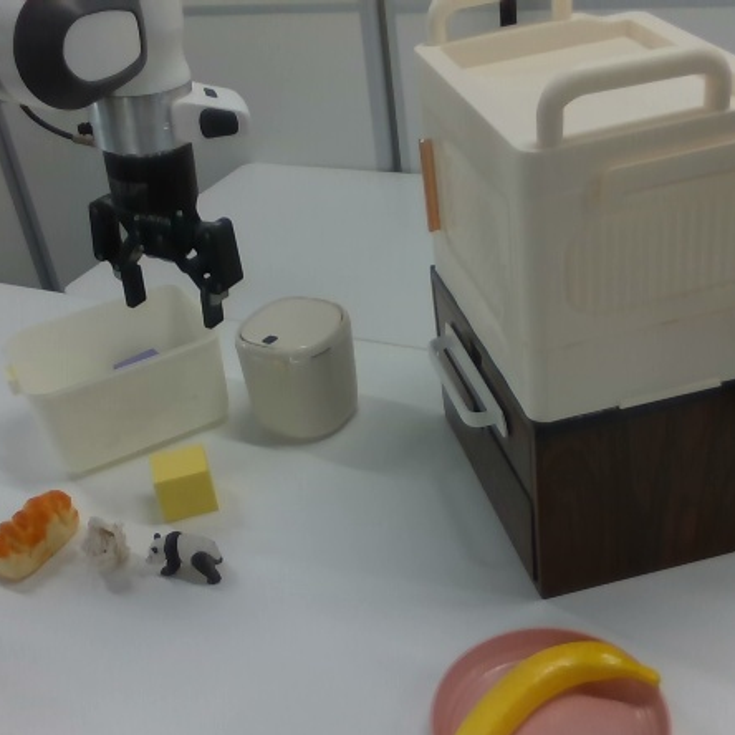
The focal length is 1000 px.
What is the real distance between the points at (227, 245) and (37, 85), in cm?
22.0
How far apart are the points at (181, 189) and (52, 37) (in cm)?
18.8
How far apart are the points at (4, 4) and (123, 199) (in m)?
0.195
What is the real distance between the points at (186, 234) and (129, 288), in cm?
10.8
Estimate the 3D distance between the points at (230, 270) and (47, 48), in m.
0.257
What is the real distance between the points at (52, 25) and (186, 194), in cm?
19.9
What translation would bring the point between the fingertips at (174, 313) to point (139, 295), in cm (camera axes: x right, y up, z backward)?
-3.6, 1.9, -1.7
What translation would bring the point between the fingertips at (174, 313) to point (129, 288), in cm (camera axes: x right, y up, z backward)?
-4.2, 2.3, -0.2
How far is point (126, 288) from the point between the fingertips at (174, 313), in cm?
5.1
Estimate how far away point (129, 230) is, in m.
0.887
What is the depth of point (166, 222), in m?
0.872
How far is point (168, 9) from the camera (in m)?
0.772
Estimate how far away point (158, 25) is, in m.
0.768
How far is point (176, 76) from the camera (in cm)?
80.1
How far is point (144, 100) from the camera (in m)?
0.790
